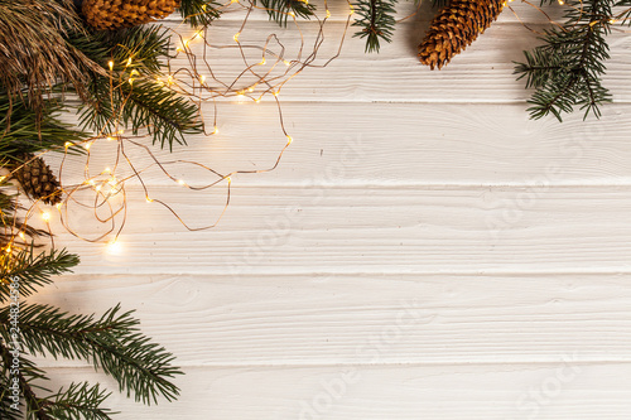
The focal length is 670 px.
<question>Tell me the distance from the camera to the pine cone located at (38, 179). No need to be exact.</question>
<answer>About 67 cm.</answer>
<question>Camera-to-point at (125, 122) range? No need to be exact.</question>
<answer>About 69 cm.</answer>
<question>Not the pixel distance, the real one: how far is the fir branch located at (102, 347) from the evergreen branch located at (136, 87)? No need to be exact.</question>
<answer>About 26 cm.</answer>
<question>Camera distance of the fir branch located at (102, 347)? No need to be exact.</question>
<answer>About 66 cm.</answer>
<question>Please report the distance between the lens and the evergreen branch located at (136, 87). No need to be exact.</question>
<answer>About 68 cm.</answer>
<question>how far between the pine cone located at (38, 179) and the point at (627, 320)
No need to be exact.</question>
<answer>About 64 cm.</answer>
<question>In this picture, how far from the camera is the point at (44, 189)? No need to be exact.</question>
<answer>About 68 cm.</answer>
